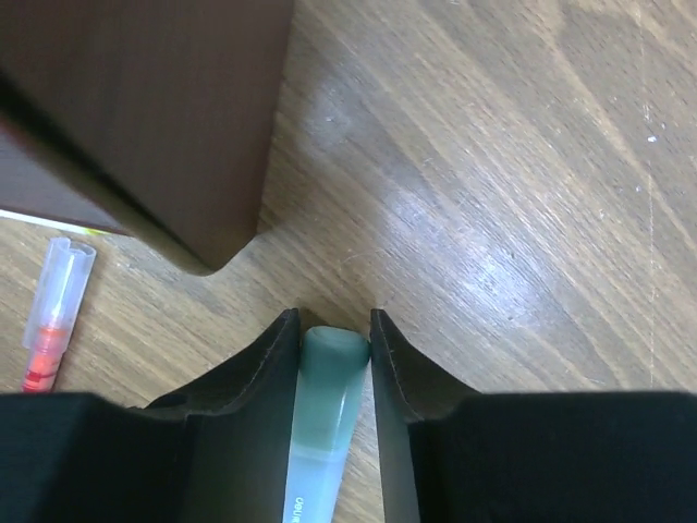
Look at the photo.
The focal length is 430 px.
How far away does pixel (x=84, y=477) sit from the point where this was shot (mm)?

35 mm

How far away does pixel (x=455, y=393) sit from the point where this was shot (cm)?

7.7 cm

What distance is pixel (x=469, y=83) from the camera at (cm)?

13.8 cm

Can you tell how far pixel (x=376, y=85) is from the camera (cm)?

13.7 cm

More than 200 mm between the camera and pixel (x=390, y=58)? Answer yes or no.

no

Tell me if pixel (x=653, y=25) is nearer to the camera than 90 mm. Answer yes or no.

no

